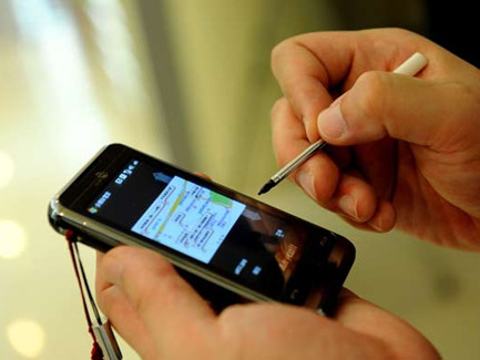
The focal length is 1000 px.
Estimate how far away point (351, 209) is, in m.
0.383
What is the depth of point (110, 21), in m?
0.567
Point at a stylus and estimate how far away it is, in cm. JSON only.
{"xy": [317, 145], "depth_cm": 38.8}
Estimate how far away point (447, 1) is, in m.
0.543
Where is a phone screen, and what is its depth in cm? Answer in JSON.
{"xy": [203, 225], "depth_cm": 36.2}
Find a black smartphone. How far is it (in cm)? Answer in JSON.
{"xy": [204, 230], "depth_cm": 36.0}
